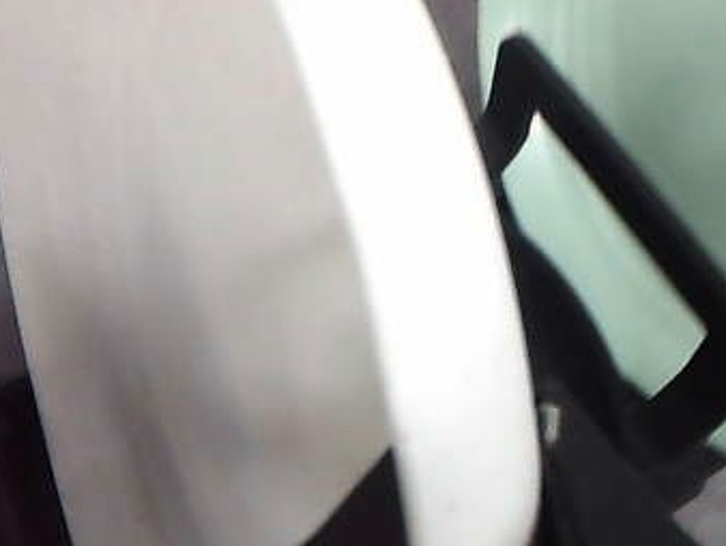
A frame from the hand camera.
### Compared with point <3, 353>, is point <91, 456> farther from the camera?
No

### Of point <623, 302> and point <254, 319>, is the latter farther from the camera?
No

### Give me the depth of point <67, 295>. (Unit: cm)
24.8 cm

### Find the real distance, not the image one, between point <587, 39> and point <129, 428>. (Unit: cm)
15.9 cm

